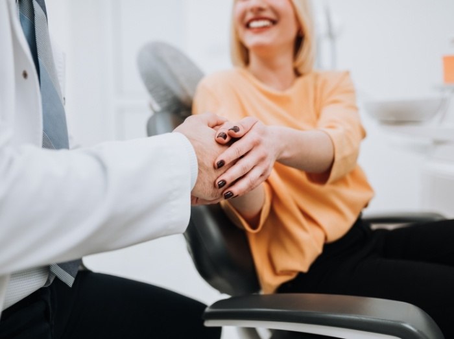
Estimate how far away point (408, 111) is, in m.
1.205
